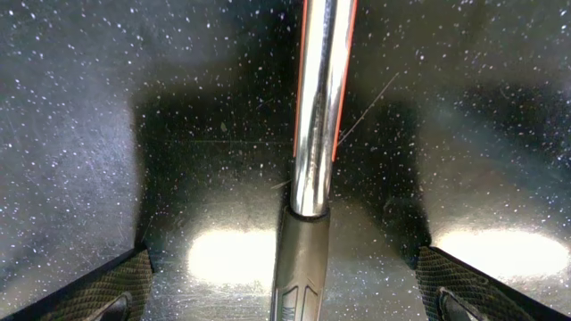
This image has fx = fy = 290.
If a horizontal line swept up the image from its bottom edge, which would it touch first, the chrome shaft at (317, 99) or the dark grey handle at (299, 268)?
The dark grey handle.
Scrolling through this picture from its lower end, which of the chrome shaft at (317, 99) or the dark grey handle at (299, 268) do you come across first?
The dark grey handle.
